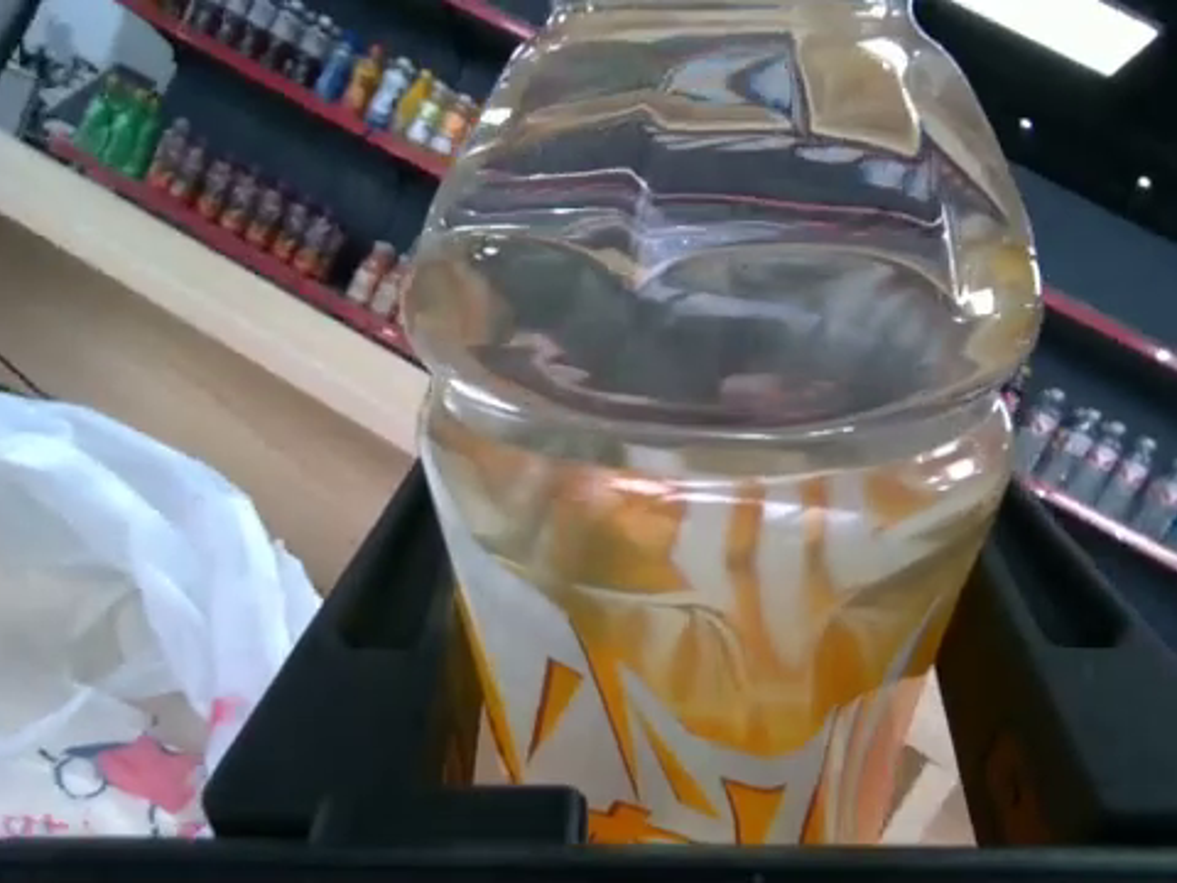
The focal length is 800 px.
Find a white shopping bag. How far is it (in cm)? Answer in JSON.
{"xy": [89, 599], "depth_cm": 38.4}
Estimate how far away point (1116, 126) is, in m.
2.19
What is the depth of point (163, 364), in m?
0.59
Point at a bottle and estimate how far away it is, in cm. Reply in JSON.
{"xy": [1129, 477], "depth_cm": 193.1}
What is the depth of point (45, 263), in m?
0.57
